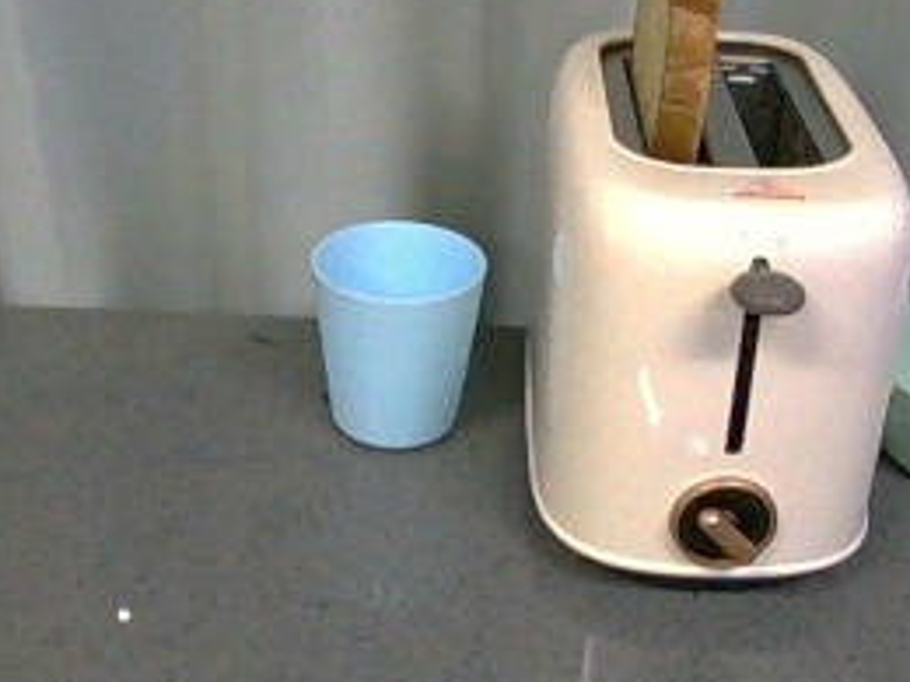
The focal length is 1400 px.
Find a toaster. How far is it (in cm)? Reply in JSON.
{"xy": [726, 292], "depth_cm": 48.4}
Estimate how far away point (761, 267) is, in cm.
47.5
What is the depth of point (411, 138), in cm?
70.5
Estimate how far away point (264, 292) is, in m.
0.753
